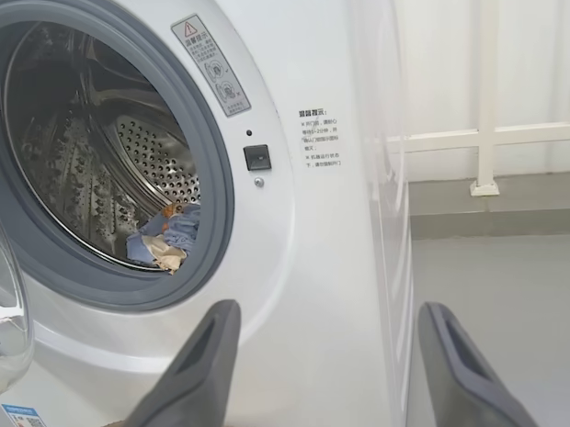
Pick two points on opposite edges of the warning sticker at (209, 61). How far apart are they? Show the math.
Physical span ≈ 8.0 cm
Edges: (184, 20), (241, 111)
Apparent span = √((241 − 184)² + (111 − 20)²) = 107 px
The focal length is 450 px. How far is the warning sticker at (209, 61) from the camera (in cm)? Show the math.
Distance from the camera = focal length × physical span ÷ apparent span = 450 × 8.0 ÷ 107 = 33.6 cm
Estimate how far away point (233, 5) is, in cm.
31.4
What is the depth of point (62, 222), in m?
0.564
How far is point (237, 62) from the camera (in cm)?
34.9
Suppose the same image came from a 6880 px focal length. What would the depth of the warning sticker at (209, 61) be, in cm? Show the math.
Distance from the camera = focal length × physical span ÷ apparent span = 6880 × 8.0 ÷ 107 = 514.4 cm
